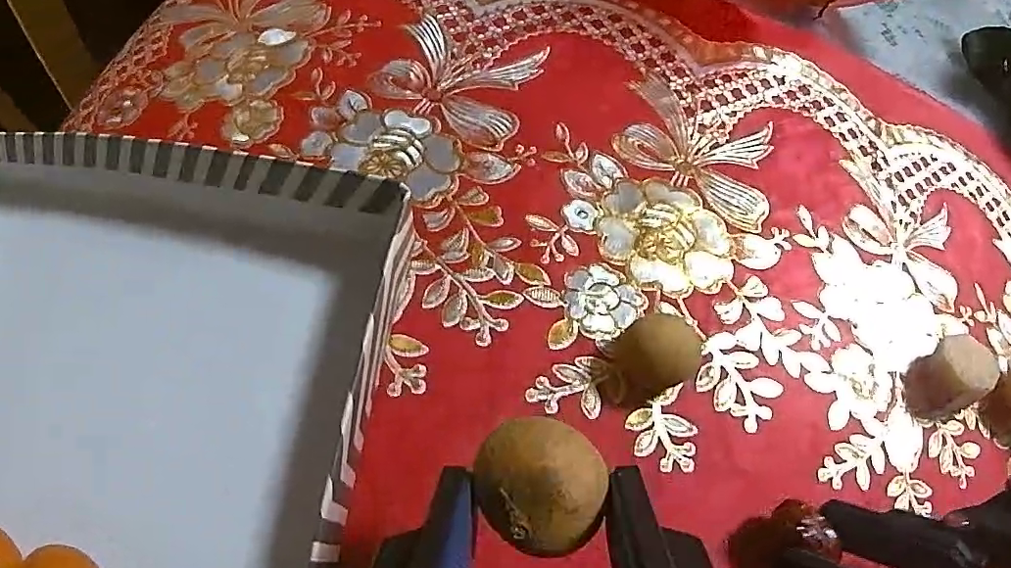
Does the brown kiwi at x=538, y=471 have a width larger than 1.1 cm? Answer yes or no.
Yes.

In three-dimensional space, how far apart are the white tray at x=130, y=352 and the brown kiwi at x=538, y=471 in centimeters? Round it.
16 cm.

